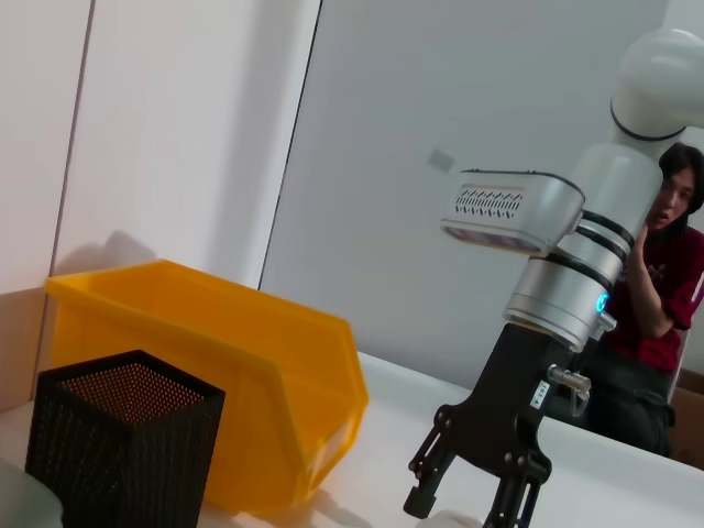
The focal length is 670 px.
Query: Estimate how far from the lens point [453, 270] is.
Result: 84 centimetres.
Query: Estimate how far from the lens point [66, 487] is.
Result: 35 centimetres.
Query: Estimate how far from the lens point [315, 428] is.
Result: 54 centimetres.
Query: Estimate how far from the lens point [195, 144] is.
Result: 67 centimetres.
Query: Estimate how far from the lens point [510, 494] is.
Result: 40 centimetres.
